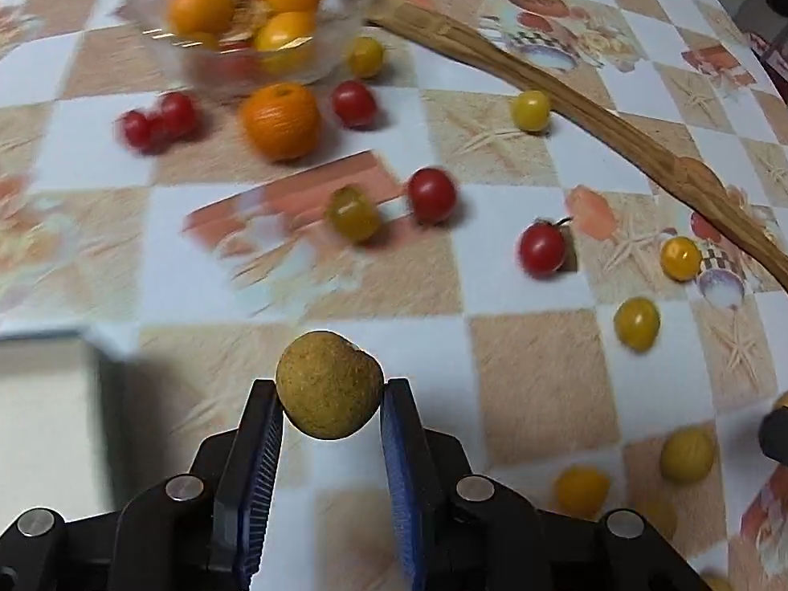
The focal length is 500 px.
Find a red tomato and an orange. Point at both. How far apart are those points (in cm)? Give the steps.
Red tomato: pixel (431, 191), depth ≈ 20.3 cm
Orange: pixel (279, 118), depth ≈ 20.1 cm
Difference in the image plane ≈ 7.1 cm
Depth difference = 20.3 - 20.1 = 0.2 cm
Distance = √(difference in the image plane² + depth difference²) = √(7.1² + 0.2²) = 7.1 cm
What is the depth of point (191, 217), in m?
0.21
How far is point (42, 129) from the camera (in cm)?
22.2
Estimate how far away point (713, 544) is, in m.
0.15
